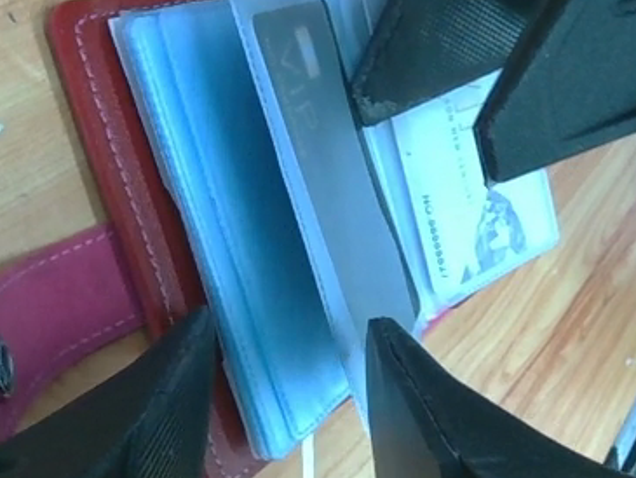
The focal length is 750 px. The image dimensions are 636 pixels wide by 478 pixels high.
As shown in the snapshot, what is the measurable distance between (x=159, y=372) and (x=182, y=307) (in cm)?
3.5

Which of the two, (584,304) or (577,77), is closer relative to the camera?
(577,77)

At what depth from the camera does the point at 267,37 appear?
15.9 cm

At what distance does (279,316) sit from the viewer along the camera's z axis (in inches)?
6.44

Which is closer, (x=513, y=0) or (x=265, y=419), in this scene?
(x=265, y=419)

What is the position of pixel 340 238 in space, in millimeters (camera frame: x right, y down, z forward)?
(5, 0, 170)

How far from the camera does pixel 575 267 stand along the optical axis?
298 mm

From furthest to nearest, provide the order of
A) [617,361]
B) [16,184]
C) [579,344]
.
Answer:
1. [617,361]
2. [579,344]
3. [16,184]

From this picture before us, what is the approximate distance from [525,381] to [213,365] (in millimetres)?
152

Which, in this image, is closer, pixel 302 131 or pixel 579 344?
pixel 302 131

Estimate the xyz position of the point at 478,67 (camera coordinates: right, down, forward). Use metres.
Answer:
(0.043, -0.046, 0.203)

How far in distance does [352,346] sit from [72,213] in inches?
2.61

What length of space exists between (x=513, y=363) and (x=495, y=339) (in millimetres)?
15

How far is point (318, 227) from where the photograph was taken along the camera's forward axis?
162mm

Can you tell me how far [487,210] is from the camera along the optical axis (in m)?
0.224

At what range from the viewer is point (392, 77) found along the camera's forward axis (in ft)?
0.637

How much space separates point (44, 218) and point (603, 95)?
0.106 m

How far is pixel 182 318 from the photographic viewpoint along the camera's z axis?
0.473 ft

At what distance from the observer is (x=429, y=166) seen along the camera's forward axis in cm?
20.9

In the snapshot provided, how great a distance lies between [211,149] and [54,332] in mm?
47

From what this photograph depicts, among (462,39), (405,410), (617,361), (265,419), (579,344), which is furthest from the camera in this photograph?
(617,361)

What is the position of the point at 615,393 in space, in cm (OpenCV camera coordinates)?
(12.5, 6.5, 32.0)

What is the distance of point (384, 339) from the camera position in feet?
0.431
